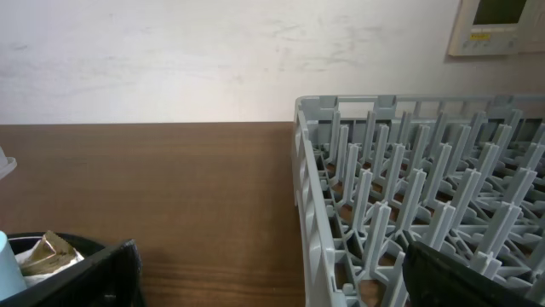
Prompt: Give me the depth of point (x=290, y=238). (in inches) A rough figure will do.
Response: 13 inches.

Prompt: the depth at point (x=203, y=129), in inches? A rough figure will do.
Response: 24 inches.

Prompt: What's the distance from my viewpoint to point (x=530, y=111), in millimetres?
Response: 430 millimetres.

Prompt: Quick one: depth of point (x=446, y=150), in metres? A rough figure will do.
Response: 0.33 metres.

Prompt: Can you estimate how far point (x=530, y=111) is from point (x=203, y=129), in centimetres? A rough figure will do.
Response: 58 centimetres.

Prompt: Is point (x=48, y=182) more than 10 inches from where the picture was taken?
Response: Yes.

